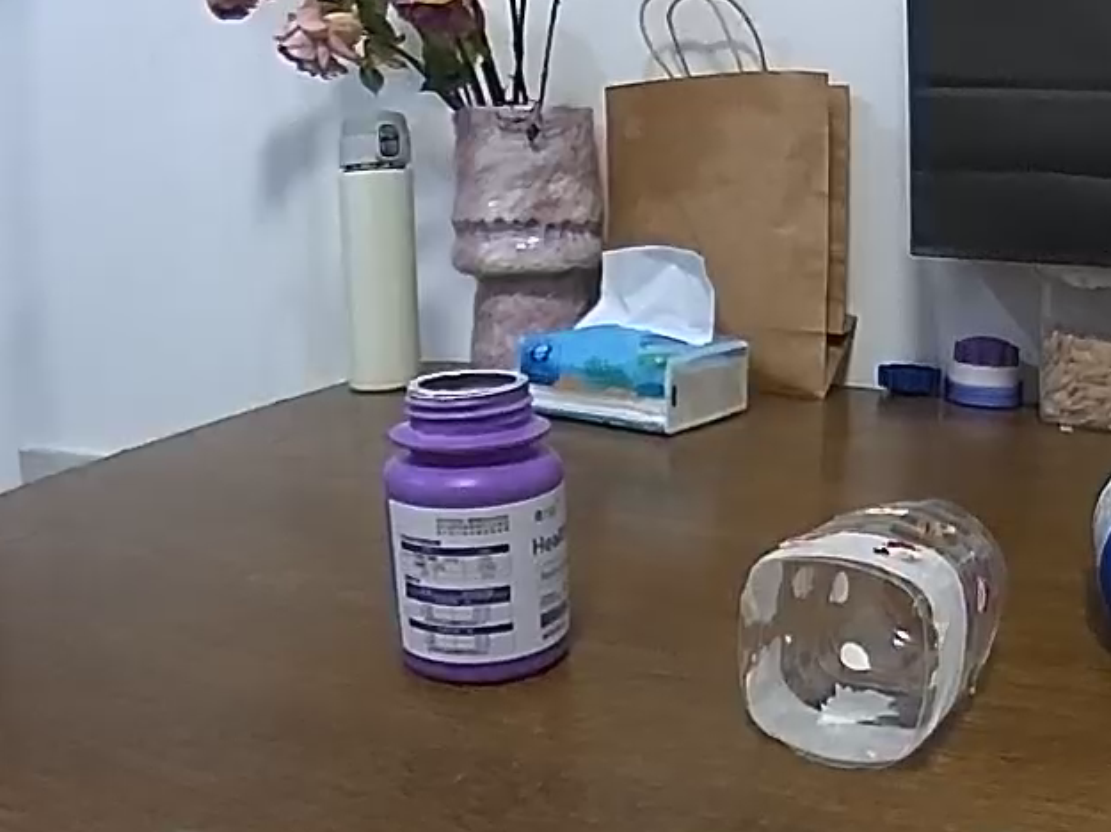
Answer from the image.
Query: Along the camera's axes, how far is it from the purple bottle located at (473,477) to the tissue box located at (601,374) in each of left/right, up/down and forward/back? (Unit: centimetres) Positive means right and down and forward.
Result: [4, -10, 39]
Query: Hey, can you tell me if the purple bottle is narrower than 10 cm? Write 1 for yes and 0 for no.
Result: 1
